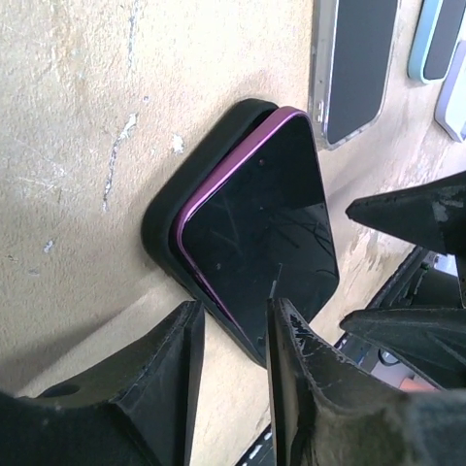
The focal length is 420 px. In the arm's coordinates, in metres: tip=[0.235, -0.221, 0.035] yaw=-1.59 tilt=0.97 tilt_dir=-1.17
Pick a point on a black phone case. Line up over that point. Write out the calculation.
Black phone case: pixel (248, 114)
Spot straight below the gripper: (209, 294)
Error right in the image ≈ 0.027 m
Error up in the image ≈ 0.061 m
Image right, in the arm's axes = (cos(yaw), sin(yaw)) = (cos(-1.59), sin(-1.59)) = (-0.019, -1.000)
Image up, in the arm's axes = (-sin(yaw), cos(yaw)) = (1.000, -0.019)
Move = error right · image right + error up · image up = 0.027 · (-0.019, -1.000) + 0.061 · (1.000, -0.019) = (0.060, -0.028) m
Target = tip + move = (0.235, -0.221) + (0.060, -0.028) = (0.295, -0.249) m
Length of the move = √(0.060² + (-0.028)²) = 0.066 m
Lined up already (within 0.02 m)? 0.066 ≥ 0.02, so no
